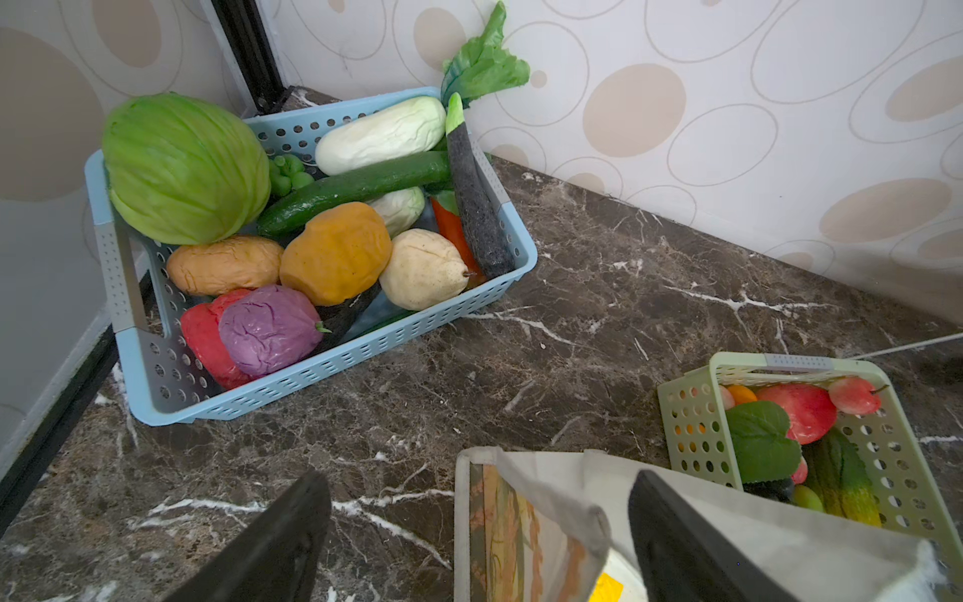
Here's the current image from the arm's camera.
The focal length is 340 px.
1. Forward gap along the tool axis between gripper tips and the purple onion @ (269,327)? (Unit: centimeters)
11.8 centimeters or so.
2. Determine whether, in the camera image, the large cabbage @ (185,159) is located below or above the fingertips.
In the camera image, the large cabbage @ (185,159) is above the fingertips.
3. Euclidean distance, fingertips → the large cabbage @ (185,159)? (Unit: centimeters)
Distance is 25.4 centimeters.
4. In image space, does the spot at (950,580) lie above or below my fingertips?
In the shot, the spot at (950,580) is below the fingertips.
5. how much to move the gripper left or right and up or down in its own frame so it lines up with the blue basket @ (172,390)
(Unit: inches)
Shift 7.9 inches to the left and 2.4 inches down.
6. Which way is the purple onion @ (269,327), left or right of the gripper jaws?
That's left.
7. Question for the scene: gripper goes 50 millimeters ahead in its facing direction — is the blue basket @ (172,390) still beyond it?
Yes
